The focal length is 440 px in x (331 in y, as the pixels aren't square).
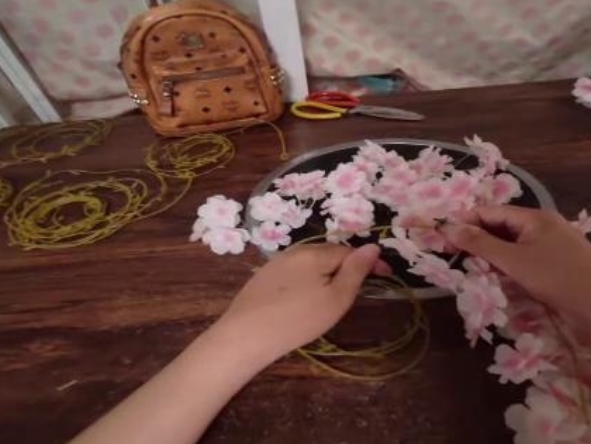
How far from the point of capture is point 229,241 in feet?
1.36

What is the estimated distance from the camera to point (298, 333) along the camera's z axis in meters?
0.27

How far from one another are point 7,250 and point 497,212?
18.41 inches

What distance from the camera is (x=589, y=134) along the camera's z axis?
20.72 inches

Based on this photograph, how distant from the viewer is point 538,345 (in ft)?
0.81

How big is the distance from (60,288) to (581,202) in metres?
0.51

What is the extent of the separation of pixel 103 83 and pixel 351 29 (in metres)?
0.45

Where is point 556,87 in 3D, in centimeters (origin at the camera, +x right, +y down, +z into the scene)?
(41.8, -28.5, 66.4)

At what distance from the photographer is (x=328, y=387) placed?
30.5 cm

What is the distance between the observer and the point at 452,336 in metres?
0.32

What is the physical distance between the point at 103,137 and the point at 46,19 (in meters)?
0.26

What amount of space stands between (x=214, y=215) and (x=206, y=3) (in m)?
0.40

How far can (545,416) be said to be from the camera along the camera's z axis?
0.24 metres

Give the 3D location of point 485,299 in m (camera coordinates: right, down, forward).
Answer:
(0.113, 0.060, 0.256)

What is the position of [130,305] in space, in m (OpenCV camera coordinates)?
(-0.140, 0.093, 0.388)

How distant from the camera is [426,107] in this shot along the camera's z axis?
65.0 cm

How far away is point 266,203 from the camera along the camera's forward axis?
1.473 feet
